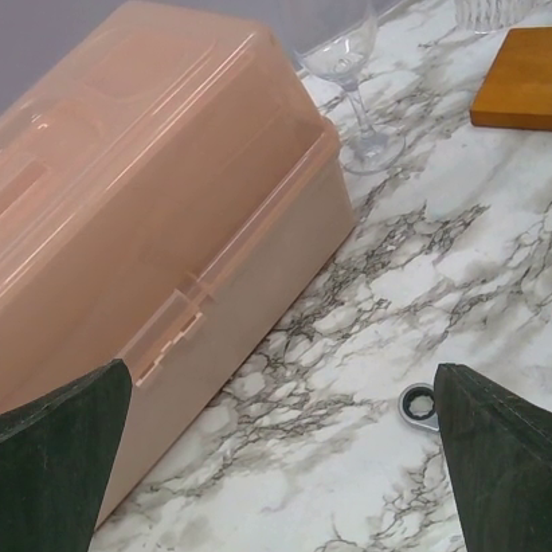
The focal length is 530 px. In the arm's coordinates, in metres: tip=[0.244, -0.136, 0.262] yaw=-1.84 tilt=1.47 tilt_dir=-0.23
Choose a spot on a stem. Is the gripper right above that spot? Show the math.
Stem: at (352, 90)
Spot straight below the gripper: (433, 540)
Gap right in the image ≈ -0.010 m
Gap up in the image ≈ 0.377 m
Image right, in the arm's axes = (cos(yaw), sin(yaw)) = (cos(-1.84), sin(-1.84)) = (-0.266, -0.964)
Image up, in the arm's axes = (-sin(yaw), cos(yaw)) = (0.964, -0.266)
Move = gap right × image right + gap up × image up = -0.010 × (-0.266, -0.964) + 0.377 × (0.964, -0.266) = (0.366, -0.091) m
Goal = tip + move = (0.244, -0.136) + (0.366, -0.091) = (0.610, -0.227) m
Distance to move = √(0.366² + (-0.091)²) = 0.377 m
Lined up (within 0.02 m)? 0.377 ≥ 0.02, so no
